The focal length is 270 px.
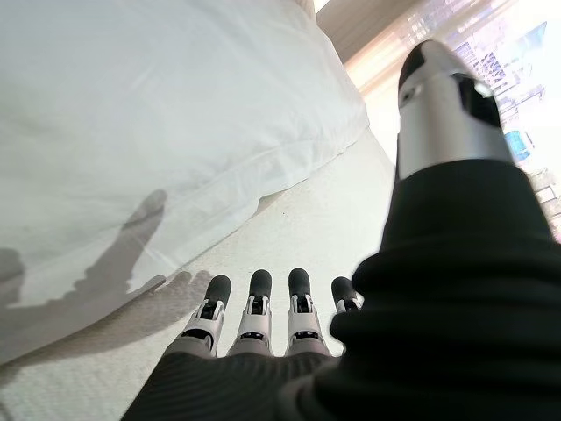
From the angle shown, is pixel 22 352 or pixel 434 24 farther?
pixel 434 24

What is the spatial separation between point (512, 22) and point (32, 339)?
2639mm

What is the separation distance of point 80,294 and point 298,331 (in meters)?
0.116

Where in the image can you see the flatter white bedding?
(316, 219)

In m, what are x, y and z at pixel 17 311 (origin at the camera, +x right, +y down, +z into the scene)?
(-0.118, 0.046, 0.124)

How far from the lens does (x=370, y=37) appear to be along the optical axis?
196.6 cm

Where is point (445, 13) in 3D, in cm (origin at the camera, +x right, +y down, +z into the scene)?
(114.4, -132.7, 179.3)

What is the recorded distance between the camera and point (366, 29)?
6.383ft

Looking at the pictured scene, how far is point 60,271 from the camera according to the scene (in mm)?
138

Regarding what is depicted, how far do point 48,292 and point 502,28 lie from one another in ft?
8.546

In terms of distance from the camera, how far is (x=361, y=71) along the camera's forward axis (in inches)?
82.64

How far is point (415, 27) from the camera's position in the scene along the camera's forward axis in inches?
73.74

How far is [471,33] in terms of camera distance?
1.816 meters

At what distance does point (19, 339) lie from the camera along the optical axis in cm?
12.3

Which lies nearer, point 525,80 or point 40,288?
point 40,288

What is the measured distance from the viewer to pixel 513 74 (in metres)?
1.842

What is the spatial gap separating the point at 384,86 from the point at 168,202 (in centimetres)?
234.7

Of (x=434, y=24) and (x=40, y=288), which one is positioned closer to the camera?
(x=40, y=288)
